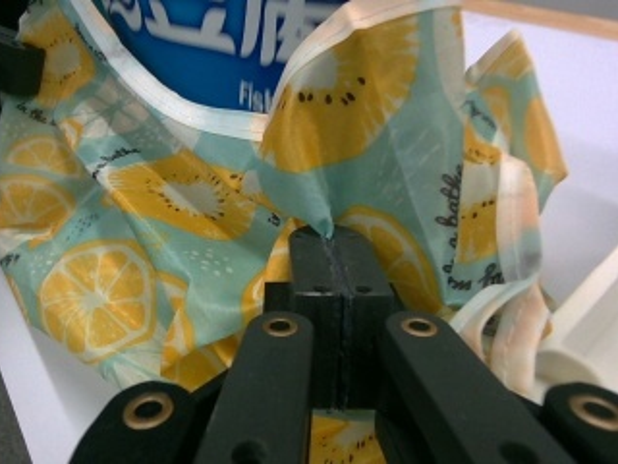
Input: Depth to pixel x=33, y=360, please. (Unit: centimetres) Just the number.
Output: 19.5
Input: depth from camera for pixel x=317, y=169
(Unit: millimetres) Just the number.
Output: 98
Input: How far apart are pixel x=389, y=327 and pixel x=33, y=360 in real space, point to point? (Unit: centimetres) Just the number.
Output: 19.8
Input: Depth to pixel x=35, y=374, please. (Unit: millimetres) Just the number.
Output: 190
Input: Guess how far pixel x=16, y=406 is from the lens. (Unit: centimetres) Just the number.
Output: 18.0
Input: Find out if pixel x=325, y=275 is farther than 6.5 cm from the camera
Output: yes
